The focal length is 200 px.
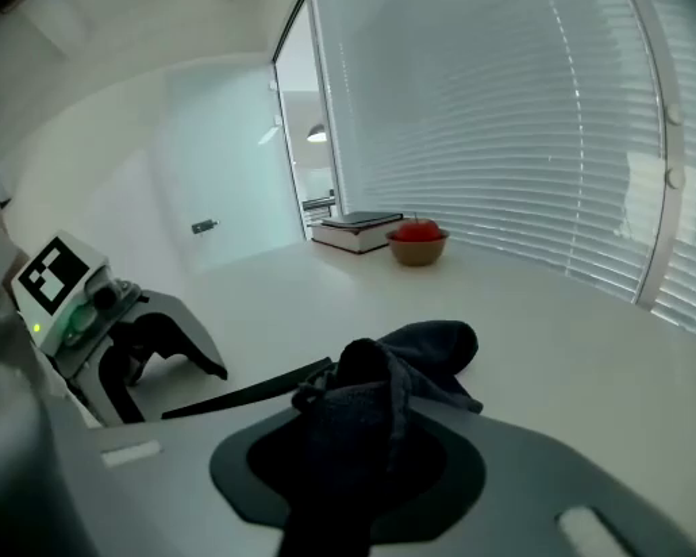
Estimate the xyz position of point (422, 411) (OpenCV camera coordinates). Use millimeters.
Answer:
(30, 55, 71)

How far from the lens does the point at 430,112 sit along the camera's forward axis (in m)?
0.447

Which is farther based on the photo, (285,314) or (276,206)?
(276,206)

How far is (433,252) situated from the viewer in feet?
1.078

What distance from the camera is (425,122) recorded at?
1.556ft

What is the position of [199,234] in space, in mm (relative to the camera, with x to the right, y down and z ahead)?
(-1211, -372, 1461)

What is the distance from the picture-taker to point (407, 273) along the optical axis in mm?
338

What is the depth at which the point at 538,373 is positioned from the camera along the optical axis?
0.123 m

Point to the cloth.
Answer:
[415, 352]

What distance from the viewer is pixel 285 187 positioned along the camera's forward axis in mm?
1706

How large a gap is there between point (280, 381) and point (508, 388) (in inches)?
7.51

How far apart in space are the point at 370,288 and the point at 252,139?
6.026 feet

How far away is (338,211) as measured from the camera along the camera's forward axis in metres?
1.053

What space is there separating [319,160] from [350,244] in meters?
2.502

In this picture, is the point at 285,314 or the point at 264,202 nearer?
the point at 285,314

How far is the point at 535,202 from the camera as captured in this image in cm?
31.0

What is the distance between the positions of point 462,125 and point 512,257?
1.096 feet
